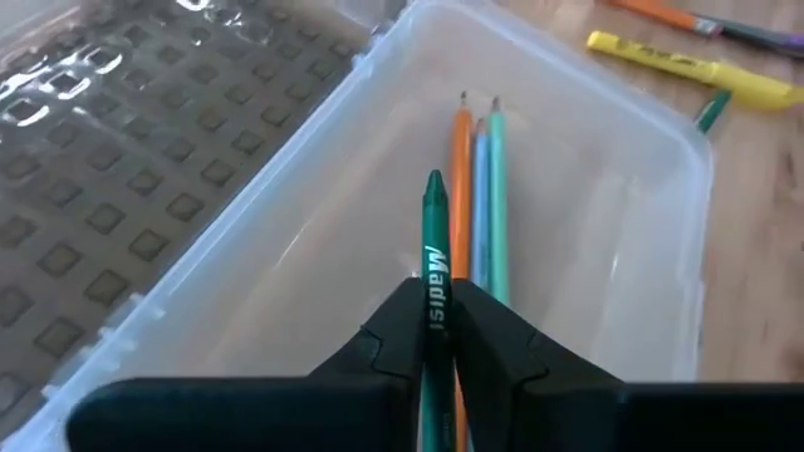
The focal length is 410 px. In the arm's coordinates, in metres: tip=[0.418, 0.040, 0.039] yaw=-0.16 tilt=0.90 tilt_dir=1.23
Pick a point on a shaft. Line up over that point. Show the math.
Shaft: at (435, 279)
Where the gripper would land: (413, 335)
Error right in the image ≈ -0.005 m, after correcting for the viewing angle (in raw pixels, the point is right of the landing spot)
Error up in the image ≈ 0.000 m
Image right, in the arm's axes = (cos(yaw), sin(yaw)) = (cos(-0.16), sin(-0.16)) = (0.987, -0.159)
Image up, in the arm's axes = (-sin(yaw), cos(yaw)) = (0.159, 0.987)
Move = error right · image right + error up · image up = -0.005 · (0.987, -0.159) + 0.000 · (0.159, 0.987) = (-0.005, 0.001) m
New position = tip + move = (0.418, 0.040) + (-0.005, 0.001) = (0.413, 0.041) m
Length of the move = √((-0.005)² + 0.001²) = 0.005 m
Lined up already (within 0.02 m)? 0.005 < 0.02, so yes
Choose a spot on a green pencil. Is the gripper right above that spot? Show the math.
Green pencil: at (434, 232)
Where the gripper would land: (413, 335)
Error right in the image ≈ -0.004 m
Error up in the image ≈ 0.014 m
Image right, in the arm's axes = (cos(yaw), sin(yaw)) = (cos(-0.16), sin(-0.16)) = (0.987, -0.159)
Image up, in the arm's axes = (-sin(yaw), cos(yaw)) = (0.159, 0.987)
Move = error right · image right + error up · image up = -0.004 · (0.987, -0.159) + 0.014 · (0.159, 0.987) = (-0.002, 0.014) m
New position = tip + move = (0.418, 0.040) + (-0.002, 0.014) = (0.416, 0.054) m
Length of the move = √((-0.002)² + 0.014²) = 0.014 m
Lined up (within 0.02 m)? 0.014 < 0.02, so yes
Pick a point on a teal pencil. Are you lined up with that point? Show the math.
Teal pencil: at (498, 188)
Where the gripper would land: (413, 335)
Error right in the image ≈ 0.031 m
Error up in the image ≈ 0.055 m
Image right, in the arm's axes = (cos(yaw), sin(yaw)) = (cos(-0.16), sin(-0.16)) = (0.987, -0.159)
Image up, in the arm's axes = (-sin(yaw), cos(yaw)) = (0.159, 0.987)
Move = error right · image right + error up · image up = 0.031 · (0.987, -0.159) + 0.055 · (0.159, 0.987) = (0.039, 0.049) m
New position = tip + move = (0.418, 0.040) + (0.039, 0.049) = (0.457, 0.089) m
Length of the move = √(0.039² + 0.049²) = 0.063 m
Lined up (within 0.02 m)? 0.063 ≥ 0.02, so no
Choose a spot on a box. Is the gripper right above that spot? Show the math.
Box: at (603, 214)
Where the gripper would land: (413, 335)
Error right in the image ≈ 0.086 m
Error up in the image ≈ 0.058 m
Image right, in the arm's axes = (cos(yaw), sin(yaw)) = (cos(-0.16), sin(-0.16)) = (0.987, -0.159)
Image up, in the arm's axes = (-sin(yaw), cos(yaw)) = (0.159, 0.987)
Move = error right · image right + error up · image up = 0.086 · (0.987, -0.159) + 0.058 · (0.159, 0.987) = (0.094, 0.044) m
New position = tip + move = (0.418, 0.040) + (0.094, 0.044) = (0.512, 0.084) m
Length of the move = √(0.094² + 0.044²) = 0.104 m
Lined up (within 0.02 m)? 0.104 ≥ 0.02, so no
